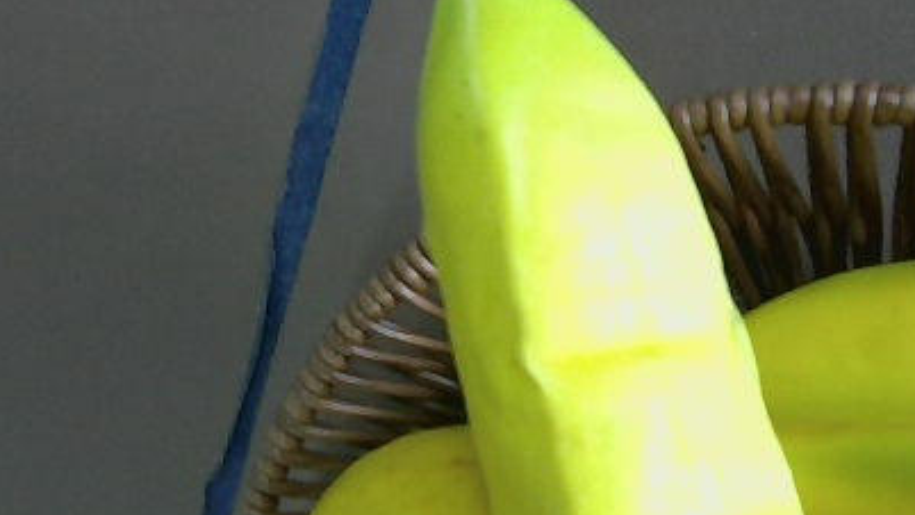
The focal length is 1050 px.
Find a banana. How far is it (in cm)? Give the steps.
Position in the image: (638, 486)
Opposite edges: (464, 394), (742, 332)
Apparent size = sqrt((742 - 464)^2 + (394 - 332)^2) = 285 px
Actual size: about 3.7 cm
Distance = focal length * actual size / apparent size = 1050 * 3.7 / 285 = 13.6 cm
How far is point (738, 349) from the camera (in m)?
0.14
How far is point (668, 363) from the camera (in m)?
0.13
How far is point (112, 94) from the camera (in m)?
0.27
